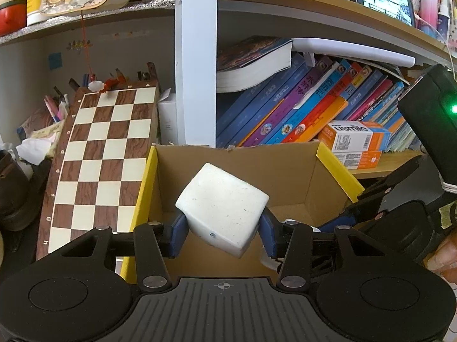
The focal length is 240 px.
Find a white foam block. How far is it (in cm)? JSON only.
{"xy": [221, 207], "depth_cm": 13.8}
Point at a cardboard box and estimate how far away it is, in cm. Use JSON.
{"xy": [306, 193], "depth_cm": 36.7}
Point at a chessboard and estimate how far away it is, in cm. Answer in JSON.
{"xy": [109, 130], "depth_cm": 29.9}
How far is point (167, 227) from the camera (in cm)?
10.9
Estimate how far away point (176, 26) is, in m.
0.265
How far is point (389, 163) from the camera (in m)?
0.434
